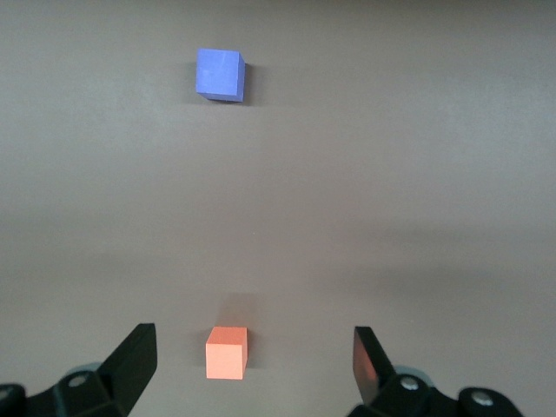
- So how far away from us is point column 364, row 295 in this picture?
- 58.0 cm
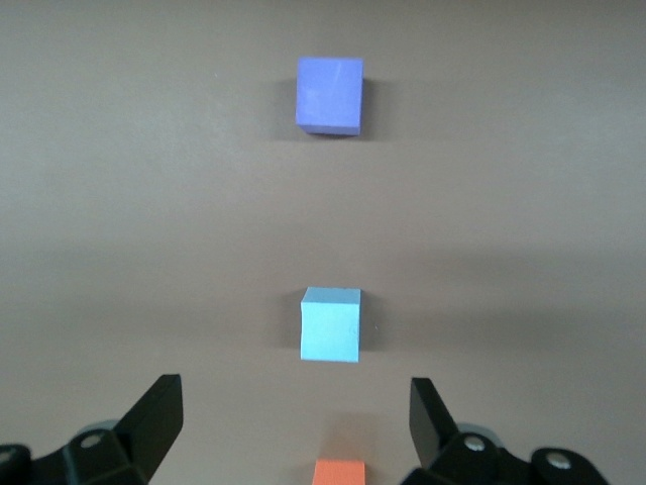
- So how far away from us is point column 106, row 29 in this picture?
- 42.5 cm
